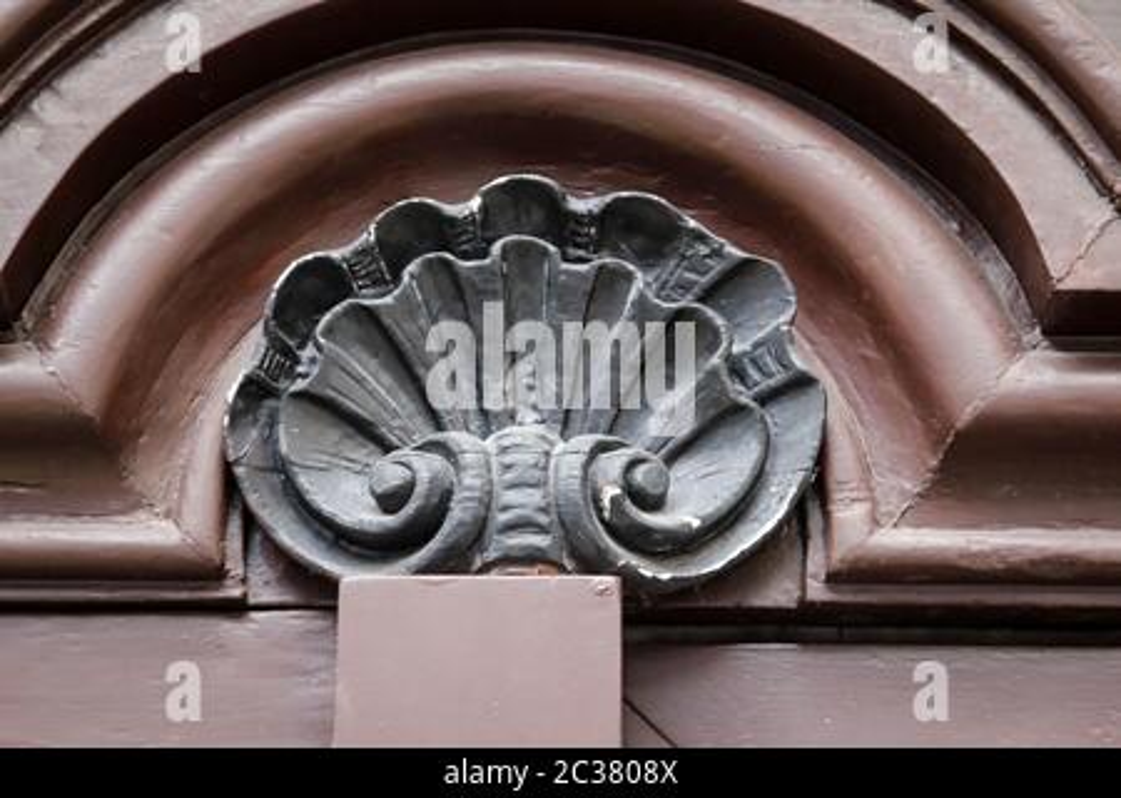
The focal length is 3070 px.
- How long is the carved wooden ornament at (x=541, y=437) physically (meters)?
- Roughly 0.24 metres
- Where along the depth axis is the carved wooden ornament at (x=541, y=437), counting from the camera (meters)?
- Roughly 1.25 metres
